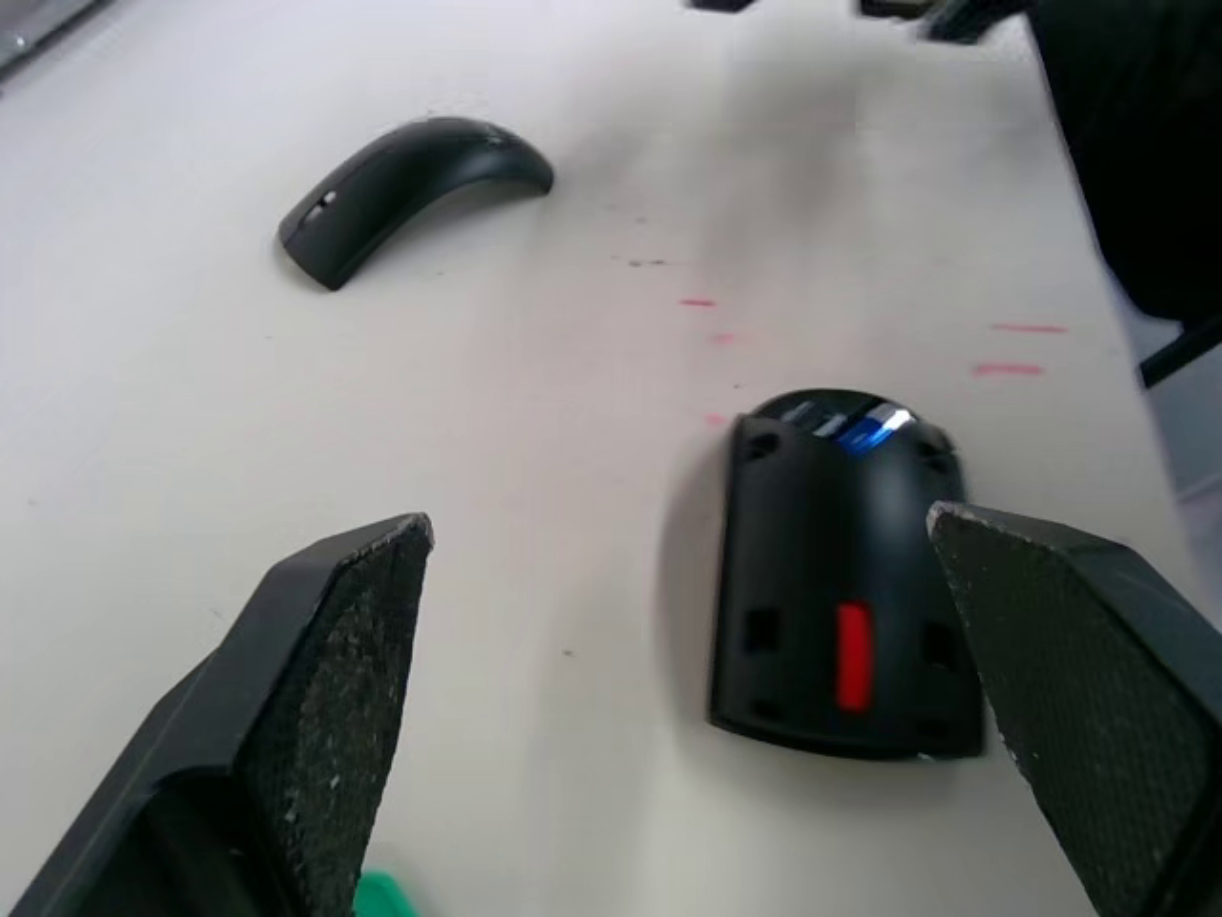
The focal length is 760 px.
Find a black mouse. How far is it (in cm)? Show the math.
Location: (422, 161)
Opposite edges: (285, 246), (521, 138)
Span in the image = √((521 - 285)² + (246 - 138)²) = 260 px
Real span ≈ 10.1 cm
Depth = focal length · real span / span in the image = 760 · 10.1 / 260 = 29.5 cm
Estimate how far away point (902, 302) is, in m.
0.245
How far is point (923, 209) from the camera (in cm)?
27.5
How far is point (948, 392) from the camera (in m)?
0.221
